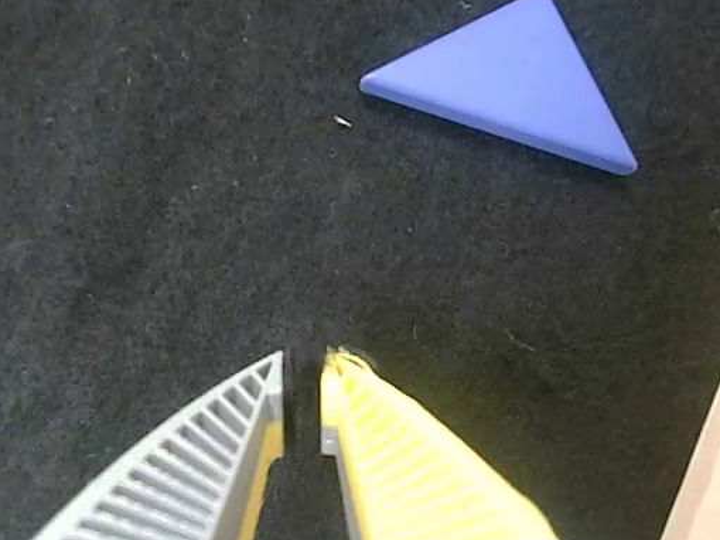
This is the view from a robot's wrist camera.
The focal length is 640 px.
I want to know how far point (553, 283) is from point (70, 263). I need it in cm.
11.3

Need depth of point (218, 392) from the camera. I need it in cm.
11.5

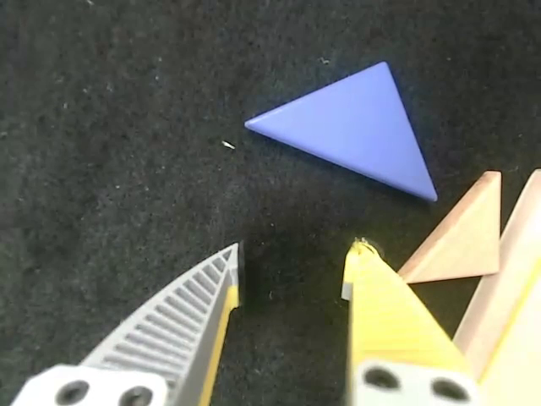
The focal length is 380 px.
I want to know how far point (513, 371) is from point (262, 58). I need it in cm.
14.0

Need depth of point (513, 371) from the camera. I need it in cm.
13.7

